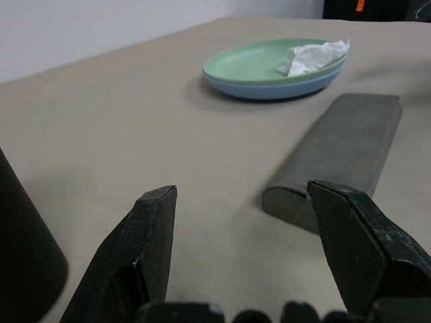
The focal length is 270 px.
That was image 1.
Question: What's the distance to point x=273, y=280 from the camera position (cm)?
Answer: 13.5 centimeters

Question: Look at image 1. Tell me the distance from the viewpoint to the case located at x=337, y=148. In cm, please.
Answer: 19.5 centimeters

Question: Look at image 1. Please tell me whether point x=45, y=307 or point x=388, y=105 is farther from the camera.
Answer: Point x=388, y=105

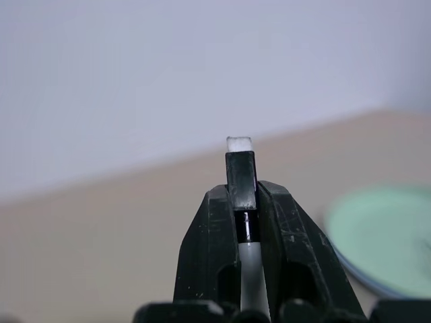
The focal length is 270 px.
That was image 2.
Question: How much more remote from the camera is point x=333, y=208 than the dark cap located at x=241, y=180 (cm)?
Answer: 27.4 centimeters

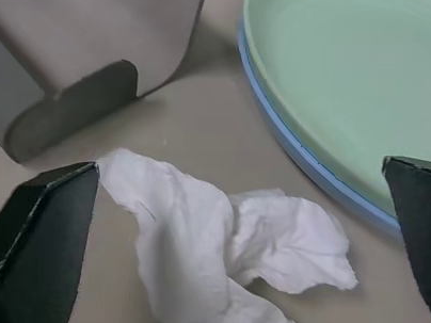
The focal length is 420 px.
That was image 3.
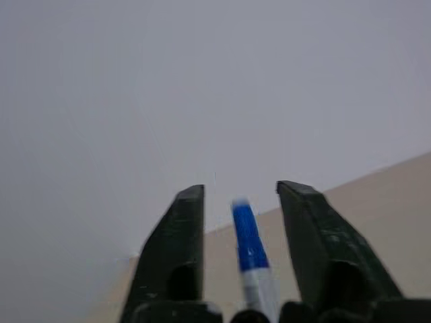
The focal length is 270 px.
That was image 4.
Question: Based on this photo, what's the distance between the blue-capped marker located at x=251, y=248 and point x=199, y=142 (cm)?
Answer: 51.5 centimeters

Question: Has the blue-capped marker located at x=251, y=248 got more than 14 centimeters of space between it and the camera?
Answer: No

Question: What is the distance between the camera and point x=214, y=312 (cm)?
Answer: 5.7 centimeters

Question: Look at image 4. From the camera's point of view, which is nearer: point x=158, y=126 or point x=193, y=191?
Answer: Point x=193, y=191

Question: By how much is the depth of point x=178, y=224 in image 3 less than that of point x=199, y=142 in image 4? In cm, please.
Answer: 47.8 centimeters

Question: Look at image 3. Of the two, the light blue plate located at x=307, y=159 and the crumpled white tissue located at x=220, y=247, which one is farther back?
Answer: The light blue plate

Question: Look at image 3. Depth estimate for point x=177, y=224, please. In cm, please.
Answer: 13.0 centimeters

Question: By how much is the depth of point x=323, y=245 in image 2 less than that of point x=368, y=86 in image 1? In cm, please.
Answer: 24.3 centimeters

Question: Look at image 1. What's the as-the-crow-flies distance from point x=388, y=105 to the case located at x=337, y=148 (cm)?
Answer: 9.5 centimeters

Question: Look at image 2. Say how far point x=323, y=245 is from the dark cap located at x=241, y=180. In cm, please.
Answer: 3.8 centimeters

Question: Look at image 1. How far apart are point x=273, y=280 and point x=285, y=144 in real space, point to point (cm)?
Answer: 13.3 centimeters

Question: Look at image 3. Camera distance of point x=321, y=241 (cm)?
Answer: 14.0 centimeters

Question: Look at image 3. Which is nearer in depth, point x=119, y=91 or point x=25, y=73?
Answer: Point x=25, y=73

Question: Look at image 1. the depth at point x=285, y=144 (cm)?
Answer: 23.8 centimeters

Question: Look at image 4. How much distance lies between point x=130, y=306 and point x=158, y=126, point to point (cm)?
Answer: 56.2 centimeters

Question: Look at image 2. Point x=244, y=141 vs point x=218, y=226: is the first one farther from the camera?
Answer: Yes

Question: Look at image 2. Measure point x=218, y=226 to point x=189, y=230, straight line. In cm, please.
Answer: 0.8 centimeters

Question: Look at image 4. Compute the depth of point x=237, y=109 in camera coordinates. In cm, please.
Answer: 58.5 centimeters

